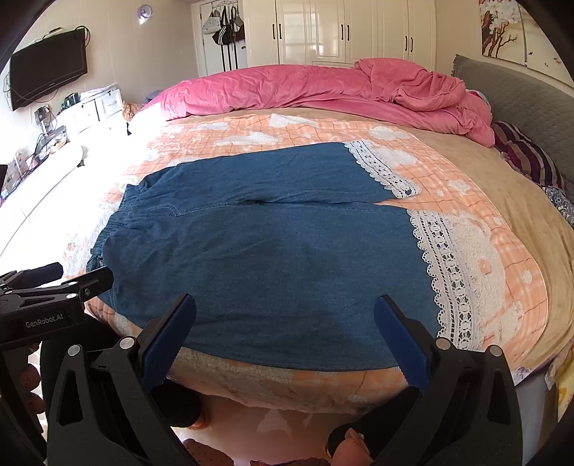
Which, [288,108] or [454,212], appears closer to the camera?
[454,212]

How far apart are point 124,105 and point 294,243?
194.6 centimetres

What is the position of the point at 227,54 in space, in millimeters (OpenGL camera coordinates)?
(-867, 2750, -2400)

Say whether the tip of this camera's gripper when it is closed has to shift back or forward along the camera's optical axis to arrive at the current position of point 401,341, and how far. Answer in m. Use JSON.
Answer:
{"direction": "back", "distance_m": 0.054}

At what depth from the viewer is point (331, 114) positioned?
715mm

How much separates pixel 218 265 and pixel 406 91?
89.2 centimetres

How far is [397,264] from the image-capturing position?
0.217 meters

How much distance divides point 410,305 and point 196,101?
1034 millimetres

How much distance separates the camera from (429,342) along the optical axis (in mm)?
63

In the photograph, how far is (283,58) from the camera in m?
2.034

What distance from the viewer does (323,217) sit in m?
0.275

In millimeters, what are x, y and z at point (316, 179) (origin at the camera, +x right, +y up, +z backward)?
(53, 95, -357)

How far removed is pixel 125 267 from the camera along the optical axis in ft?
0.727

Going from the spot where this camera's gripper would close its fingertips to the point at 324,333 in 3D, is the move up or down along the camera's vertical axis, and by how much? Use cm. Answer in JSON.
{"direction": "down", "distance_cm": 5.1}

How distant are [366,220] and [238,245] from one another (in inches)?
6.32

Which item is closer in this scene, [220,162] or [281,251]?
[281,251]

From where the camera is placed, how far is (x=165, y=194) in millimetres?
328

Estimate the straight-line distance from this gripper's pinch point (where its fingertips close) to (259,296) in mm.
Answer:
85

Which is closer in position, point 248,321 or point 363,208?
point 248,321

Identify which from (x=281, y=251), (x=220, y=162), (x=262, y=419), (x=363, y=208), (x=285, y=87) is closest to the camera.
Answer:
(x=281, y=251)

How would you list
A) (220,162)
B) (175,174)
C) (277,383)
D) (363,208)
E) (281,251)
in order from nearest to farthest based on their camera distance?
(277,383)
(281,251)
(363,208)
(175,174)
(220,162)

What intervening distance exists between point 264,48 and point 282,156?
2.618 m

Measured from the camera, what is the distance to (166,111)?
2.666ft

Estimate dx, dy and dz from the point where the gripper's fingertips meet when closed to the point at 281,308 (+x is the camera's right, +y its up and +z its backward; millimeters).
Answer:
(-4, -31, -69)

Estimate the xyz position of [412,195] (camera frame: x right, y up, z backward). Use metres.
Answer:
(0.218, 0.069, -0.328)

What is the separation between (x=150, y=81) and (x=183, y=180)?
2545 mm

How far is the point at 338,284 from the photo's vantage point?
20.9 cm
